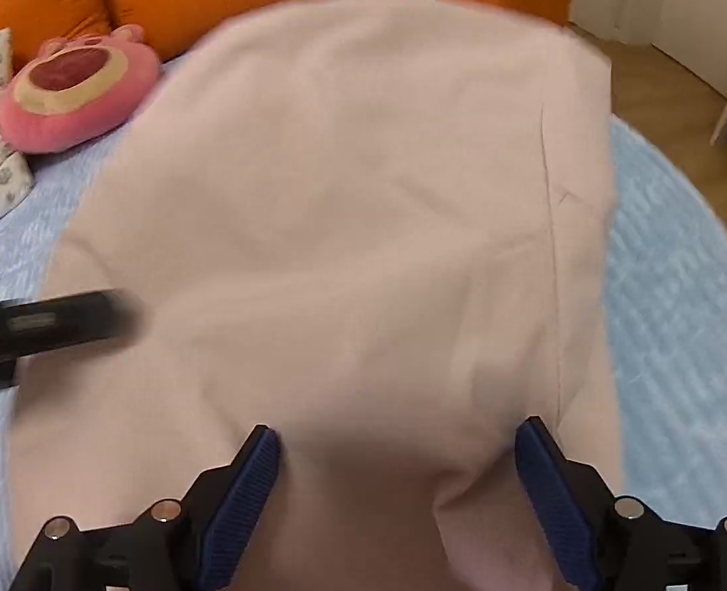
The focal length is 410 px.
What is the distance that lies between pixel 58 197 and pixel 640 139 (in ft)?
2.680

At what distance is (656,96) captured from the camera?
1.250 meters

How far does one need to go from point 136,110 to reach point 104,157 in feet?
0.414

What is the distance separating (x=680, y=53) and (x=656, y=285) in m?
2.303

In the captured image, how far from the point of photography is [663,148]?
3.444ft

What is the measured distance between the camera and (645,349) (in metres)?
0.238

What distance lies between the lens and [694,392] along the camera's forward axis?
0.212m

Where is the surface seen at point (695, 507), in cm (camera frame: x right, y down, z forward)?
(21.6, 13.7, 17.2)

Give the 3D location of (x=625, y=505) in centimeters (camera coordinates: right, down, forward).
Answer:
(5.3, 4.2, 6.2)

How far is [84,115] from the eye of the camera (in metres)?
0.545

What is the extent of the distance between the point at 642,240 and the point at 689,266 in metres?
0.050

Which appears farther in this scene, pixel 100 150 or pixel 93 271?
pixel 100 150

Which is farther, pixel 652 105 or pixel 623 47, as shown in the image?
pixel 623 47

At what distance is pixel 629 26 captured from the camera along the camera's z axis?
4.736ft

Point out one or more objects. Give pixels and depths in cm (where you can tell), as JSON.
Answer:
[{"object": "large pale pink garment", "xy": [371, 224]}, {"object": "light blue bedspread", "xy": [722, 356], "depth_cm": 21.9}, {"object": "pink plush cushion", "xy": [80, 85]}]

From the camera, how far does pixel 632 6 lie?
52.76 inches

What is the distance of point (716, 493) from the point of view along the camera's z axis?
0.564 feet
